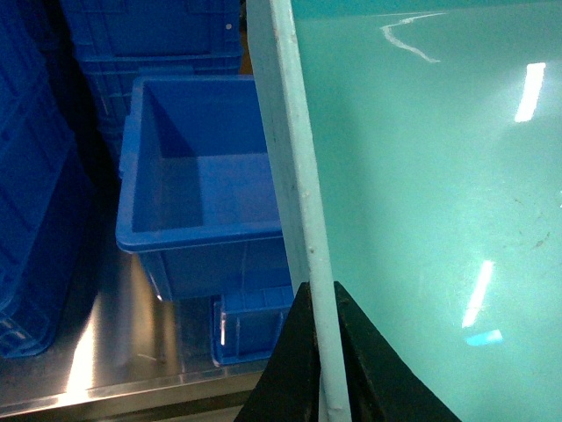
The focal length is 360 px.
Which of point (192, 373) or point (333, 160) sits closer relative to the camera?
point (333, 160)

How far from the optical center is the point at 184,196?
2.145ft

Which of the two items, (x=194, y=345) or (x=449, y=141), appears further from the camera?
(x=194, y=345)

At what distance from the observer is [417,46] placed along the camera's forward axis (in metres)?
0.19

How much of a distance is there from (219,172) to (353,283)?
22.56 inches

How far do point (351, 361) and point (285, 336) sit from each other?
0.01 meters

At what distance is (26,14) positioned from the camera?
59.8 centimetres

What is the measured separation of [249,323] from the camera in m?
0.54

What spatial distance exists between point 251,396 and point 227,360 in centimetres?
61.3

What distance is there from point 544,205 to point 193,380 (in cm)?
60.1

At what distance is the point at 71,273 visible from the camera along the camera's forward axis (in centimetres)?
70.5

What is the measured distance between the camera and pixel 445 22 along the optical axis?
0.19 metres

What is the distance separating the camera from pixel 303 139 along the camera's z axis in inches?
2.67

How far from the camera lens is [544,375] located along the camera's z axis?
164mm

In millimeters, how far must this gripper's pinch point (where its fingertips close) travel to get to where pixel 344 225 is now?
70

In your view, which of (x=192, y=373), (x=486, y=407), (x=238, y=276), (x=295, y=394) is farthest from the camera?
(x=192, y=373)

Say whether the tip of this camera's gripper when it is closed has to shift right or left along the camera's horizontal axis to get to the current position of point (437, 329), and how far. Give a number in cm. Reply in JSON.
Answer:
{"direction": "right", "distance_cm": 5.9}

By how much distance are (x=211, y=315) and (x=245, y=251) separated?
11.62 inches

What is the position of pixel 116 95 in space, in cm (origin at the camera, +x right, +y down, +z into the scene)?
(-34.6, -24.7, 71.1)

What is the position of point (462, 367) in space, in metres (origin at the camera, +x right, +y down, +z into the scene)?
(0.079, 0.068, 0.160)

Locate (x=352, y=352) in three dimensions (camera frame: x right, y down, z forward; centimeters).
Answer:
(1.3, 2.8, 7.4)

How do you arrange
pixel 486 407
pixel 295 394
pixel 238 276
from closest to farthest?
pixel 295 394, pixel 486 407, pixel 238 276

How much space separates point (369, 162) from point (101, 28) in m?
0.66

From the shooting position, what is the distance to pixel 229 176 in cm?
69.2

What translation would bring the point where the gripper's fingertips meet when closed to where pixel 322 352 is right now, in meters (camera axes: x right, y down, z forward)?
(-0.002, 0.005, -0.028)

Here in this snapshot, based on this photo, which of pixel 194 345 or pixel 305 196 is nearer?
pixel 305 196

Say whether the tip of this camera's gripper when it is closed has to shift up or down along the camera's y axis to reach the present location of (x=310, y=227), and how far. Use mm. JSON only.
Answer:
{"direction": "up", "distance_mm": 21}
